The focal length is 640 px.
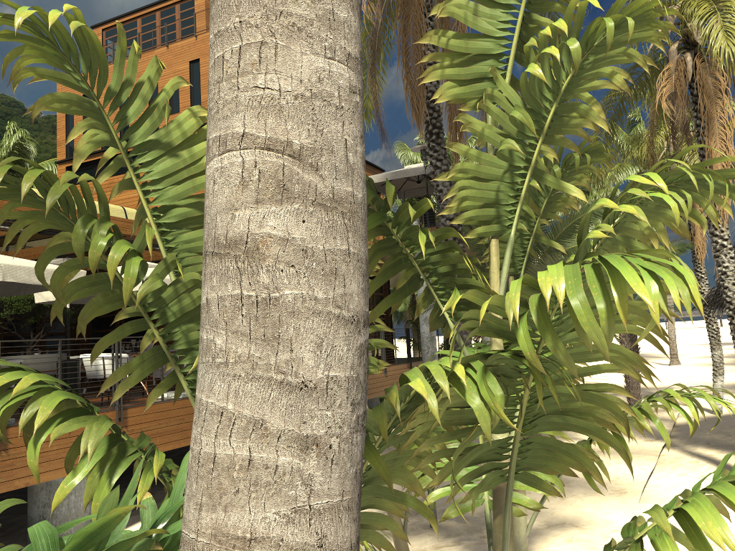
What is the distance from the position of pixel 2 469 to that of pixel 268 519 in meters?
7.27

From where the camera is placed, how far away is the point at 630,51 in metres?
3.27

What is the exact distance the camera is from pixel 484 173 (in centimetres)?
323

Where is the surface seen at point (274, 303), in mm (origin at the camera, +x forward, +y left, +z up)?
(1352, 197, -85)

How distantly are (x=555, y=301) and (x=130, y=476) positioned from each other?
12.4 meters

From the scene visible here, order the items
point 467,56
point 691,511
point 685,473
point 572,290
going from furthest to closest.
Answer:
1. point 685,473
2. point 467,56
3. point 691,511
4. point 572,290

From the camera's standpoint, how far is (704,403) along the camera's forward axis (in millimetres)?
20317

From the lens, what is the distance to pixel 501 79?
321 cm

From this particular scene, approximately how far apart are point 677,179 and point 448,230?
4.75 ft

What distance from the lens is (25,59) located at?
2.74 metres

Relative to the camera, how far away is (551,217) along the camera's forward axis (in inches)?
232

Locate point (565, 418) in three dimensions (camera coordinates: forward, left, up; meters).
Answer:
(2.78, -0.87, -0.68)

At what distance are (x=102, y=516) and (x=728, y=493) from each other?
2141 mm

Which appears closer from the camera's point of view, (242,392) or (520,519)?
(242,392)

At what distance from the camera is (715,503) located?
2955 mm

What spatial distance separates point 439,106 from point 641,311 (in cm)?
996

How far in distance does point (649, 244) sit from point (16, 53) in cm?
337

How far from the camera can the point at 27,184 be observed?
7.54 feet

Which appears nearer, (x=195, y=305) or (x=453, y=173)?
(x=195, y=305)

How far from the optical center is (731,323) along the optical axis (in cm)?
1047

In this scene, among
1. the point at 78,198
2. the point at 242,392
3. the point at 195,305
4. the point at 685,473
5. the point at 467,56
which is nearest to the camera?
the point at 242,392

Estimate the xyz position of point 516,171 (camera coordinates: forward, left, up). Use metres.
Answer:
(3.26, -0.76, 0.47)

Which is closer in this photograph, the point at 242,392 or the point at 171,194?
the point at 242,392
